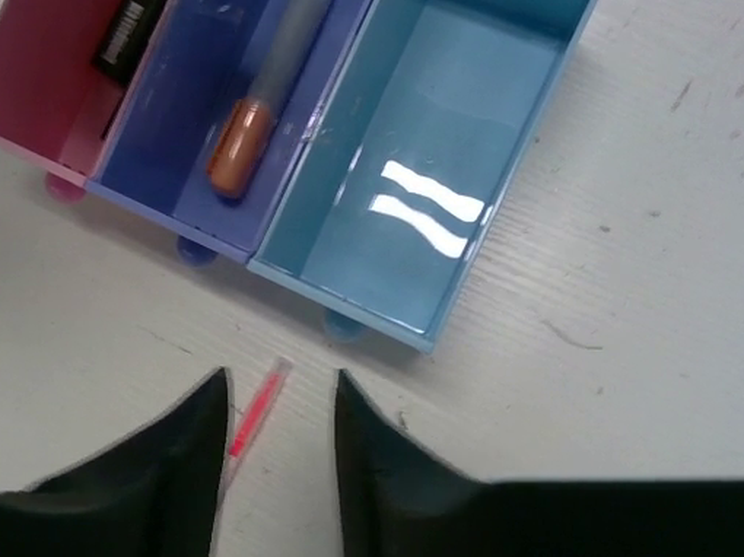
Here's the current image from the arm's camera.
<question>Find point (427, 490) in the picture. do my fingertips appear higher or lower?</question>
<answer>Higher.</answer>
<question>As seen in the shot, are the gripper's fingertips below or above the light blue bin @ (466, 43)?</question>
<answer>Below.</answer>
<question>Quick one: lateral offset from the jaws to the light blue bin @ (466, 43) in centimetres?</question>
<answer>8.2 cm right.</answer>
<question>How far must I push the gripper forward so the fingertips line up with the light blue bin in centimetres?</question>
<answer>19.2 cm.</answer>
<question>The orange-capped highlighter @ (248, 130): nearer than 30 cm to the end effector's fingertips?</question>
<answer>Yes.</answer>
